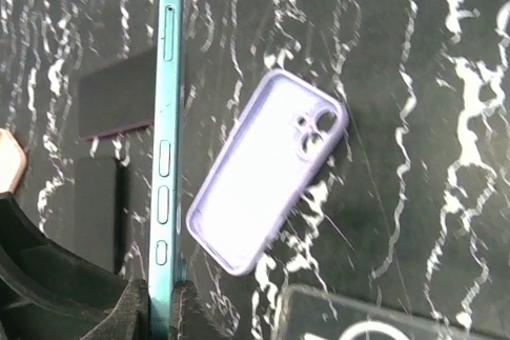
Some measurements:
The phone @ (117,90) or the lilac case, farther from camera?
That would be the phone.
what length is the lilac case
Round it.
About 0.15 meters.
